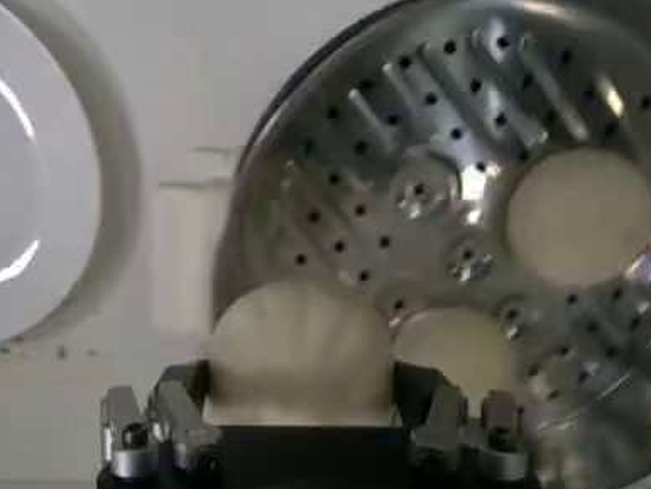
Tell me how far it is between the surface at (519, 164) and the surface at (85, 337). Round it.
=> ~40 cm
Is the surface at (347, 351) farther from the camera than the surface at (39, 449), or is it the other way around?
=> the surface at (39, 449)
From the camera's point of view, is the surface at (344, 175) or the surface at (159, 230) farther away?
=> the surface at (159, 230)
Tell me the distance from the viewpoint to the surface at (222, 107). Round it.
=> ~44 cm
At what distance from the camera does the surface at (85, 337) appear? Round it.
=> ~50 cm
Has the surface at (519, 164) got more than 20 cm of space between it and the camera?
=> yes
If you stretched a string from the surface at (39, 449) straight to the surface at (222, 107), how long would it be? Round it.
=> ~39 cm
